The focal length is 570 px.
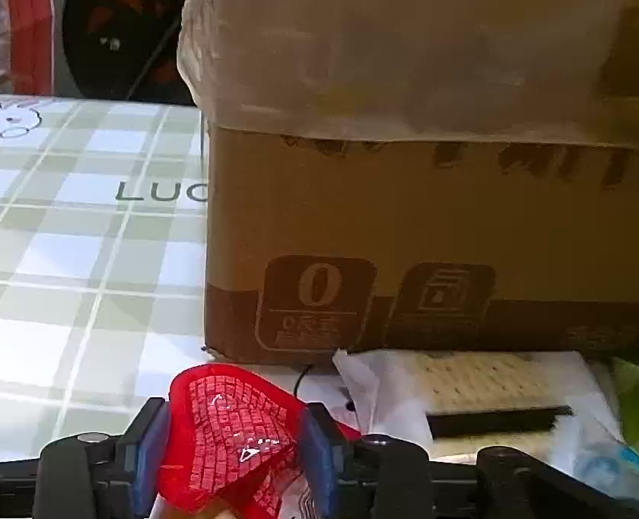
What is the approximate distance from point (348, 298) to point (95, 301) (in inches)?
4.81

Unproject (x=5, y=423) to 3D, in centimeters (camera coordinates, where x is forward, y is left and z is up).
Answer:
(18.9, 12.0, -6.4)

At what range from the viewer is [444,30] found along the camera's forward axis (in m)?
0.15

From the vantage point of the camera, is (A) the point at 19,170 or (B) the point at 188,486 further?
(A) the point at 19,170

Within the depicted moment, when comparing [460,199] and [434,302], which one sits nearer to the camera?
[460,199]

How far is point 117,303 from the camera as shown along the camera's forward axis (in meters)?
0.25

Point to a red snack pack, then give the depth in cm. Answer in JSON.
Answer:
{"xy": [229, 418], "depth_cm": 14.4}

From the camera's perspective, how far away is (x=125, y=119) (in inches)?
16.16

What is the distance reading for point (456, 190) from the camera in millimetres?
190

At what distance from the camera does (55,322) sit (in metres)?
0.24

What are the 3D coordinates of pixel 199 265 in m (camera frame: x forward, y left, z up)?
(0.287, 0.061, -0.003)

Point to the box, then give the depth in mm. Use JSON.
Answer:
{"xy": [472, 235], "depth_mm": 204}

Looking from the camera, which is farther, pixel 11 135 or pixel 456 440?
pixel 11 135

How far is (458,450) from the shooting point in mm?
199

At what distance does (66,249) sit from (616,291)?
27.4cm

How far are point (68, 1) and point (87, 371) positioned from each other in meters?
1.27

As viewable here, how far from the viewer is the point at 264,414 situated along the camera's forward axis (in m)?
0.15

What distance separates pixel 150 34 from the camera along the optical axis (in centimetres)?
112.9

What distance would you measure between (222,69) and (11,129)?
295 mm
